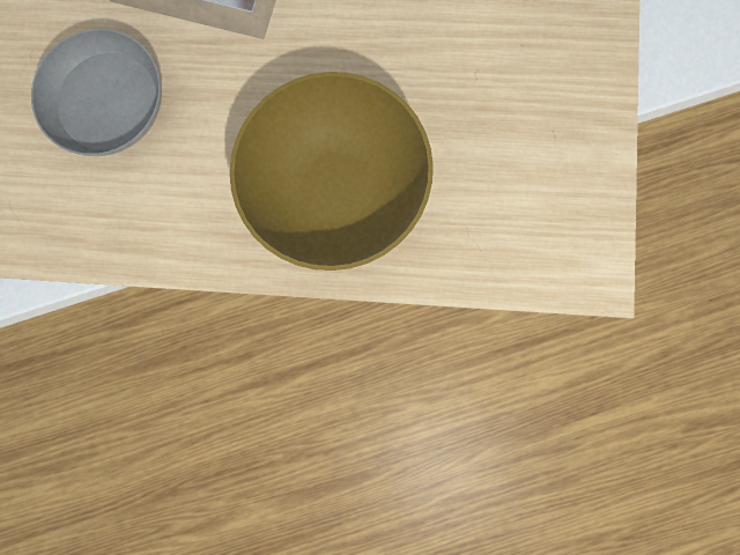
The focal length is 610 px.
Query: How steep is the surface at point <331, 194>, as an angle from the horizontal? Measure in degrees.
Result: 0
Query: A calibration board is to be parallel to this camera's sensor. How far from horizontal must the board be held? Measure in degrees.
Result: 7
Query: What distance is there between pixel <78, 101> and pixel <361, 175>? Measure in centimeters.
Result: 21.3
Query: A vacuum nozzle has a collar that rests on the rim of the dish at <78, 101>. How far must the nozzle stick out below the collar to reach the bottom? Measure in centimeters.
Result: 1.7
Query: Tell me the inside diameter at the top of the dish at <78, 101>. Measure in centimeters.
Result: 8.9
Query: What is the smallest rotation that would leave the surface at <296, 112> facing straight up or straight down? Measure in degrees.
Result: 58
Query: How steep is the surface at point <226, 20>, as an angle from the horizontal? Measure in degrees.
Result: 90
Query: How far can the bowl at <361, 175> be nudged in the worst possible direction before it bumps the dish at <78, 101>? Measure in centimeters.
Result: 7.2
